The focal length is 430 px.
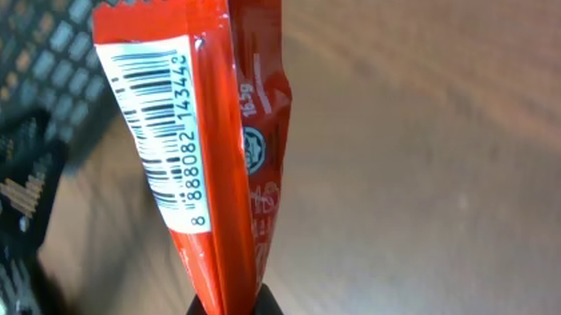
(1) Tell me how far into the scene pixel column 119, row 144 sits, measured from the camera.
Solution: ~51.1 cm
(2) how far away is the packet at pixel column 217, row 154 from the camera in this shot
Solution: ~7.3 cm
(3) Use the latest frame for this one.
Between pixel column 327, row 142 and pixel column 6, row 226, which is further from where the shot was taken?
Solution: Pixel column 327, row 142
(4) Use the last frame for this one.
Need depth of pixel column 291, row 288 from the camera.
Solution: ~33.3 cm
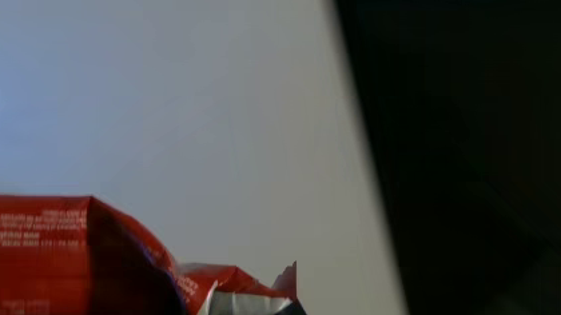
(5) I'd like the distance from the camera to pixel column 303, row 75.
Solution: ~27.7 cm
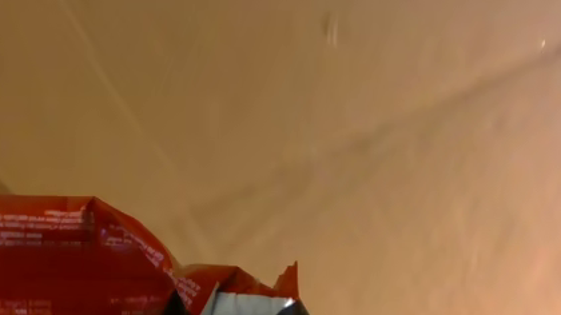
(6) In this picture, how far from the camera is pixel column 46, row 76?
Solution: ~37.6 cm
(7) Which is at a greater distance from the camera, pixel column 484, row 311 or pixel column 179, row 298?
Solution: Pixel column 484, row 311
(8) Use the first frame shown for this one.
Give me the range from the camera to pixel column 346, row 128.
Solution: ~35.2 cm
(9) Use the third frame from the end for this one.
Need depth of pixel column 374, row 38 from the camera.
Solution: ~36.4 cm
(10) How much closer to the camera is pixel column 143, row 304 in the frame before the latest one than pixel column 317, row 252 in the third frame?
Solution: 38.1 cm
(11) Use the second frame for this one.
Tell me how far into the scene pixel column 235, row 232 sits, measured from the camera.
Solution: ~28.4 cm
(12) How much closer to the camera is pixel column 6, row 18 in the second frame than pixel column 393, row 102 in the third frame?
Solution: 24.0 cm
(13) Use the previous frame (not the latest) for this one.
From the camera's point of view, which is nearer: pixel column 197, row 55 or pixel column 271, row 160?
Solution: Pixel column 197, row 55
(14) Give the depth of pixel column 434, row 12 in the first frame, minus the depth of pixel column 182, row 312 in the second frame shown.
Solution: 26.3 cm
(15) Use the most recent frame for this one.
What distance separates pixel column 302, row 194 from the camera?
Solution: ~44.7 cm
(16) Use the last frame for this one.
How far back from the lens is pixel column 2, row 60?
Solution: ~36.7 cm
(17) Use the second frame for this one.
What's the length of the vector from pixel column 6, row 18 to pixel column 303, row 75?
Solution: ~16.9 cm
